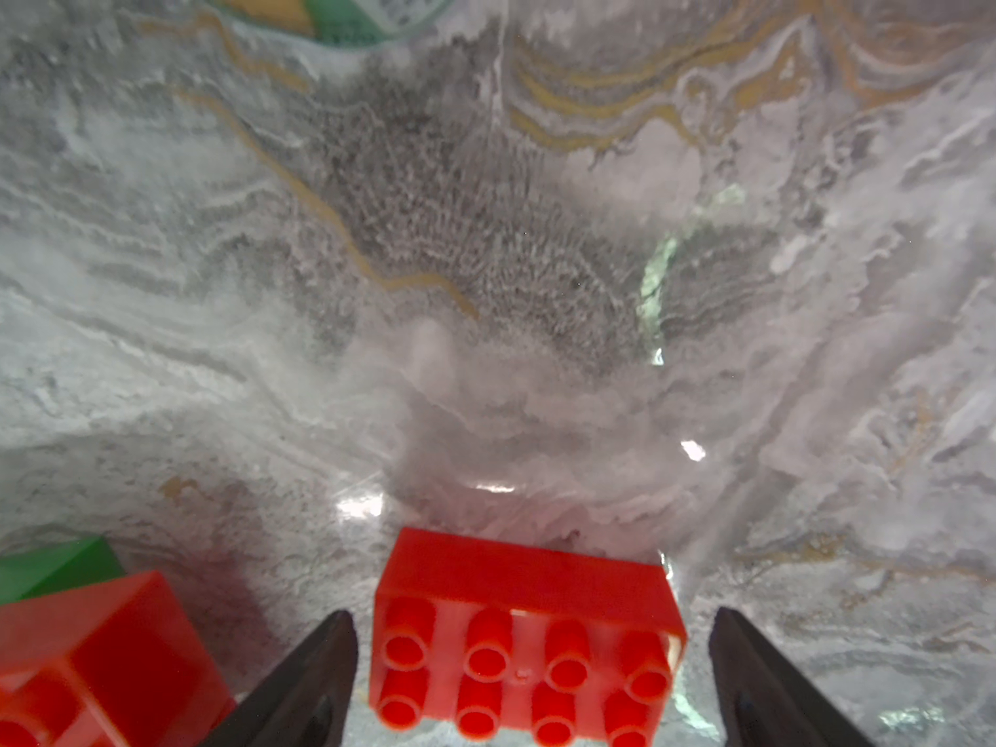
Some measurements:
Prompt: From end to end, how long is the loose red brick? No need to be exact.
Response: roughly 6 centimeters

